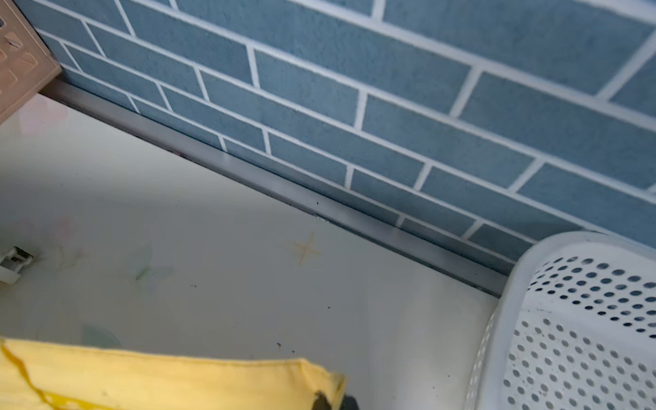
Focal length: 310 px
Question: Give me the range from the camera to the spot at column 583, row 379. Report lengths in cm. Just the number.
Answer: 26.4

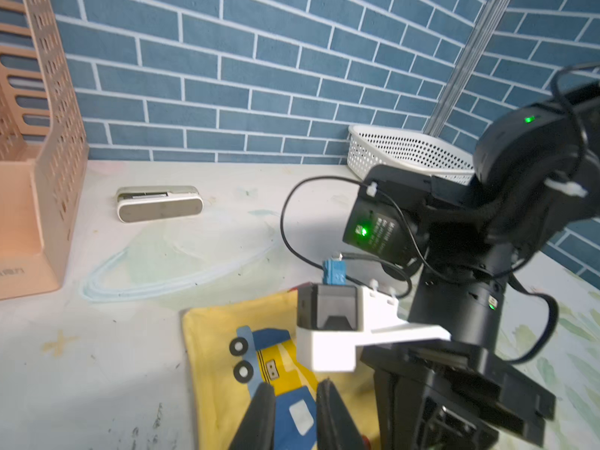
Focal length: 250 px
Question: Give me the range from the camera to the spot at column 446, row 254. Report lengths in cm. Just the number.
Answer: 18.0

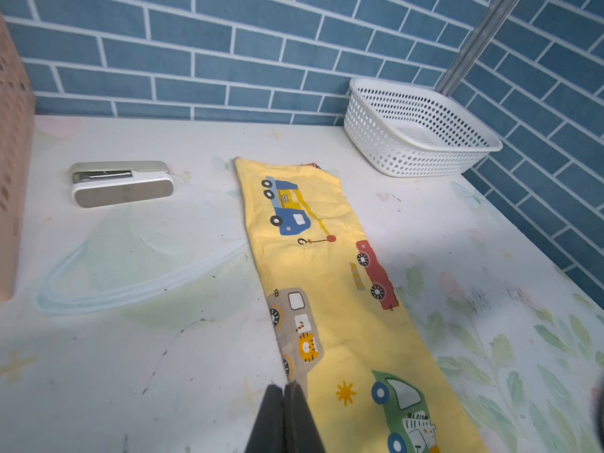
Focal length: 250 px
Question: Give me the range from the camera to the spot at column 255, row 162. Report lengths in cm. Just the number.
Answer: 41.6

